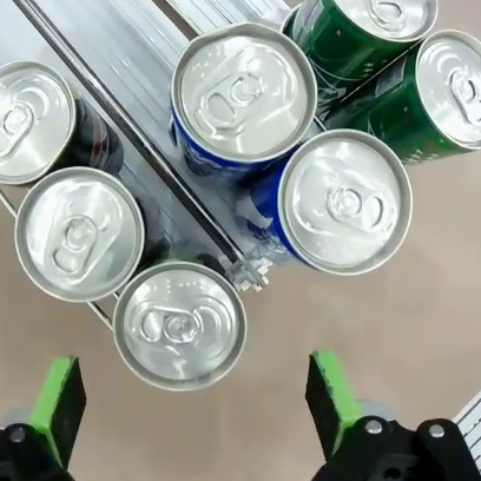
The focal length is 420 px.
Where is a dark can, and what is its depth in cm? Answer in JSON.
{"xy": [27, 126], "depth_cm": 15.8}
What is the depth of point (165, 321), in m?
0.162
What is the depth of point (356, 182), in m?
0.143
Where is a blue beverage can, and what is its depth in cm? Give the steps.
Pixel: (243, 84)
Edges: (172, 126), (313, 71)
Size in pixels = sqrt((313 - 172)^2 + (126 - 71)^2) = 151 px
Actual size: about 5.5 cm
Distance from the camera = focal length * actual size / size in pixels = 420 * 5.5 / 151 = 15.3 cm
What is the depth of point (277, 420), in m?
0.292
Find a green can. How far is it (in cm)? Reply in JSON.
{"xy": [439, 103], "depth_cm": 14.4}
